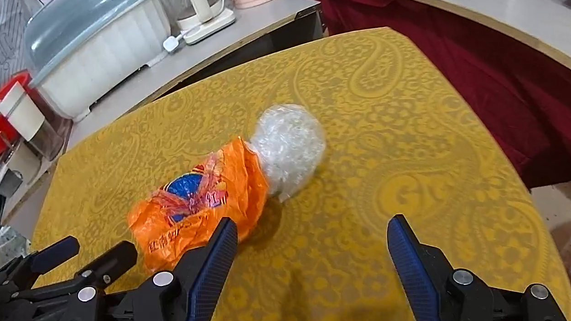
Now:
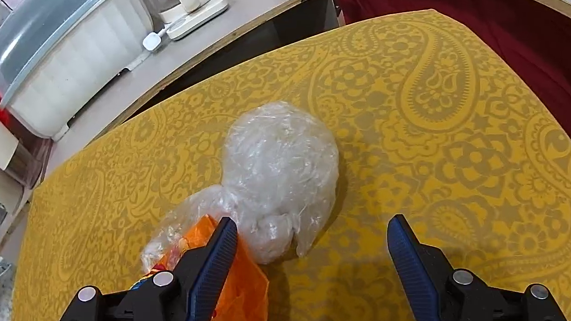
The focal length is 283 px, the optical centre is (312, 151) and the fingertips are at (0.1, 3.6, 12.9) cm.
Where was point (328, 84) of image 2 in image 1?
[306, 73]
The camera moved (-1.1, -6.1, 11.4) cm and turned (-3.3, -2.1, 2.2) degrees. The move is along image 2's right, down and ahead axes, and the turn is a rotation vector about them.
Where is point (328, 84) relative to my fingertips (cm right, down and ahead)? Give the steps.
Same point in image 1: (306, 73)
Lens distortion: small
Corrected for the turn = (306, 73) rotated by (3.3, 2.1, -2.2) degrees = (313, 55)
Disparity in y = 55 - 84 = -29 px
Pixels from centre = 55 - 151 = -96 px
Depth = (focal length × move down - pixels from centre × move ahead) / disparity = (283 × (-6.1) - (-96) × 11.4) / (-29) = (-1726.3 - (-1094.4)) / (-29) = -631.9 / (-29) = 21.8 cm
Right of the camera = (x - centre x) × depth / focal length = (328 - 312) × 21.8 / 283 = 1.2 cm
Down from the camera = (y - centre y) × depth / focal length = (84 - 151) × 21.8 / 283 = -5.2 cm
Offset = (right, down, depth) - fingertips = (1.2, -5.2, 21.8) - (0.1, 3.6, 12.9) = (1.1, -8.8, 8.9) cm
Between the fingers? no
